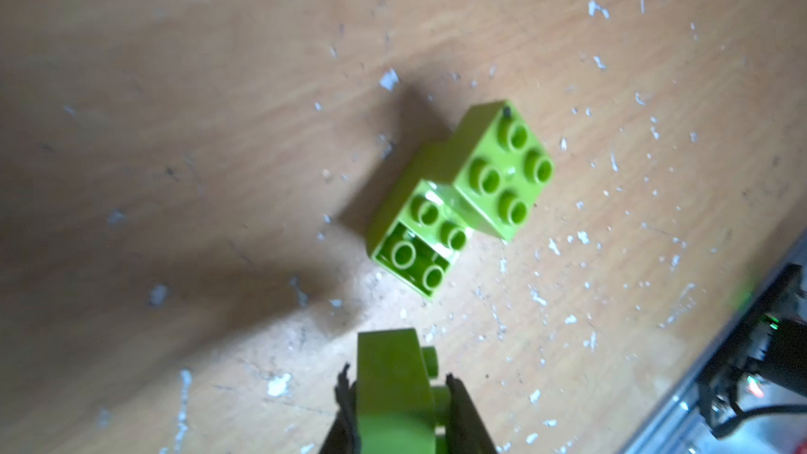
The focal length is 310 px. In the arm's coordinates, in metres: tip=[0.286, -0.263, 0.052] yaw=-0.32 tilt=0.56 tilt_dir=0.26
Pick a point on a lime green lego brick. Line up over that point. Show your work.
Lime green lego brick: pixel (397, 396)
Where the gripper would land: (401, 394)
Gap right in the image ≈ -0.008 m
Gap up in the image ≈ 0.012 m
Image right, in the arm's axes = (cos(yaw), sin(yaw)) = (cos(-0.32), sin(-0.32)) = (0.949, -0.315)
Image up, in the arm's axes = (-sin(yaw), cos(yaw)) = (0.315, 0.949)
Move = gap right × image right + gap up × image up = -0.008 × (0.949, -0.315) + 0.012 × (0.315, 0.949) = (-0.004, 0.014) m
Target = tip + move = (0.286, -0.263) + (-0.004, 0.014) = (0.282, -0.249) m
Distance to move = √((-0.004)² + 0.014²) = 0.015 m
Already lined up (within 0.02 m)? 0.015 < 0.02, so yes
